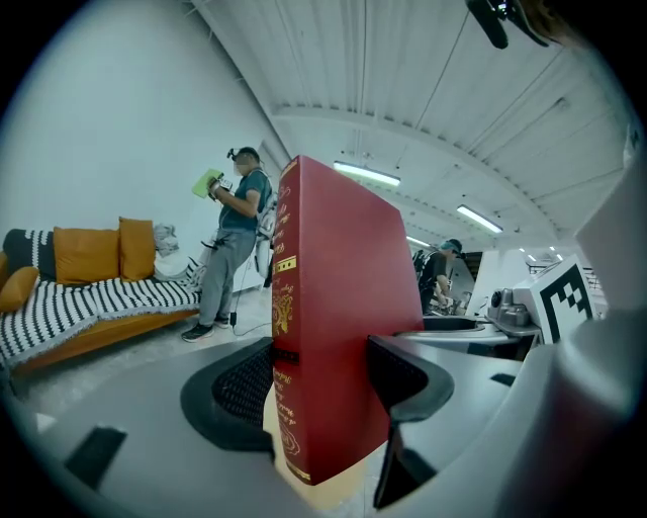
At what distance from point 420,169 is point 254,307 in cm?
335.9

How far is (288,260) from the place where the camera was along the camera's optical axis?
0.303ft

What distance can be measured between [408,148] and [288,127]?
6.338ft

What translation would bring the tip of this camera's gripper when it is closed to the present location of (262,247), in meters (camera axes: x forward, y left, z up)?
(1.225, 0.548, 0.164)

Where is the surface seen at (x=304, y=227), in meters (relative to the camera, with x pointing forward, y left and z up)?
(0.095, 0.011, 0.021)

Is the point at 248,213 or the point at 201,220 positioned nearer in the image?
the point at 248,213

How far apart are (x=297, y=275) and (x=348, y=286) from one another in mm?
36

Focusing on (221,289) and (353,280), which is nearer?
(353,280)

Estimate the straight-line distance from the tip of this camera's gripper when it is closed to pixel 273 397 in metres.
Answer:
0.590

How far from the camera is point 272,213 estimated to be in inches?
48.58

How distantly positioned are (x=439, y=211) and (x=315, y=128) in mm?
3160

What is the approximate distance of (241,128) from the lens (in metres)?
1.447

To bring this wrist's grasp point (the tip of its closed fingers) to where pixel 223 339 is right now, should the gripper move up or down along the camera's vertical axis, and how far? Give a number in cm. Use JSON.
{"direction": "down", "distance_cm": 67.1}

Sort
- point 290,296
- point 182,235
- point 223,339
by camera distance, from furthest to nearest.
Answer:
point 182,235 → point 223,339 → point 290,296

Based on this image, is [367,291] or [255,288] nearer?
[367,291]

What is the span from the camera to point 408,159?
76.69 inches

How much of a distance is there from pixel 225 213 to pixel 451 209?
406.4 centimetres

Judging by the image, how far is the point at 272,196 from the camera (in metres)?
1.212

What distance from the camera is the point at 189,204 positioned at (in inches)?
49.84

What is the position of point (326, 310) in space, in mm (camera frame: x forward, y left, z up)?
(89, -3, -30)

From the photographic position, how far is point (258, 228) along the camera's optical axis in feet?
3.869

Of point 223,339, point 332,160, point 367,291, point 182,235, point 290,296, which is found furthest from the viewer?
point 332,160

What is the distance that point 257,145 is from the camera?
1.845 metres

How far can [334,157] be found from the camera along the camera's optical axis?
2604 mm

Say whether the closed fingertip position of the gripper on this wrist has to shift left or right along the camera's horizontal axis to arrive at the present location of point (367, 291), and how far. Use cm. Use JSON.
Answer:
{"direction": "right", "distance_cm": 2.6}

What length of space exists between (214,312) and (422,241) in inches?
209.97

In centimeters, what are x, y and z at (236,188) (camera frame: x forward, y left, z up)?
(184.4, 118.8, 98.7)
